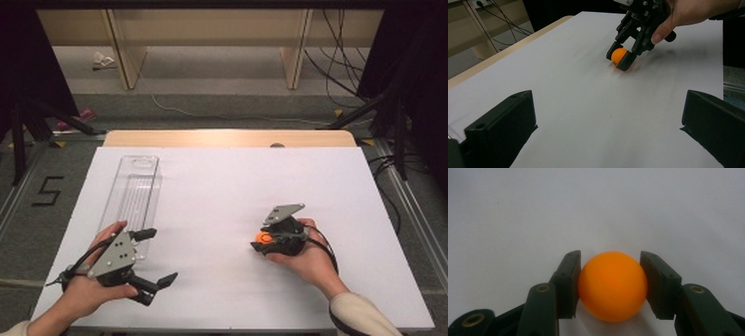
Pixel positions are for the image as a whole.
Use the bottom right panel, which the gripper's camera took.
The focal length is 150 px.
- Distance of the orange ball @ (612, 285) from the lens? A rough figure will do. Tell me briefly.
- Depth: 69mm.
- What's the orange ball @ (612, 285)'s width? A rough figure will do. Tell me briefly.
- About 35mm across.
